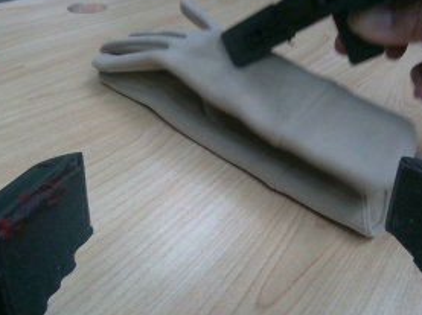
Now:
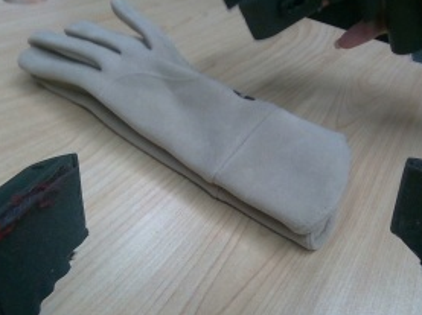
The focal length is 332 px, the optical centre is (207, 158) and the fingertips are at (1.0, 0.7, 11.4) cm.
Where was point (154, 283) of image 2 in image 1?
[221, 264]
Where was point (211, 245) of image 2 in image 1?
[271, 233]
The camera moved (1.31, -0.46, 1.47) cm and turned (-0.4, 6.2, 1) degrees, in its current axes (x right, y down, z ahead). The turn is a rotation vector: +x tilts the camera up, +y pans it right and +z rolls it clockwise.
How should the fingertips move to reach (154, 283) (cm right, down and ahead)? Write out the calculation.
In image 1: (221, 264)
Lens distortion: small
Without the rotation = (221, 264) rotated by (0.4, -6.2, -1) degrees = (187, 262)
Parallax in x = 187 - 154 = 33 px
Pixels from centre = 187 - 207 = -20 px
Depth = (focal length · move right - pixels from centre · move ahead) / parallax = (332 · 1.31 - (-20) · 1.47) / 33 = (434.92 - (-29.4)) / 33 = 464.32 / 33 = 14.1 cm
Right of the camera = (x - centre x) · depth / focal length = (154 - 207) · 14.1 / 332 = -2.3 cm
Down from the camera = (y - centre y) · depth / focal length = (283 - 158) · 14.1 / 332 = 5.3 cm
Offset = (right, down, depth) - fingertips = (-2.3, 5.3, 14.1) - (1.0, 0.7, 11.4) = (-3.3, 4.6, 2.7) cm
Would the fingertips close on that exact spot? no
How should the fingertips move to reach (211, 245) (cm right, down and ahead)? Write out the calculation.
In image 1: (271, 233)
Lens distortion: small
Without the rotation = (271, 233) rotated by (0.4, -6.2, -1) degrees = (236, 229)
Parallax in x = 236 - 211 = 25 px
Pixels from centre = 236 - 207 = 29 px
Depth = (focal length · move right - pixels from centre · move ahead) / parallax = (332 · 1.31 - 29 · 1.47) / 25 = (434.92 - 42.63) / 25 = 392.29 / 25 = 15.7 cm
Right of the camera = (x - centre x) · depth / focal length = (211 - 207) · 15.7 / 332 = 0.2 cm
Down from the camera = (y - centre y) · depth / focal length = (245 - 158) · 15.7 / 332 = 4.1 cm
Offset = (right, down, depth) - fingertips = (0.2, 4.1, 15.7) - (1.0, 0.7, 11.4) = (-0.8, 3.4, 4.3) cm
Would the fingertips close on that exact spot? no
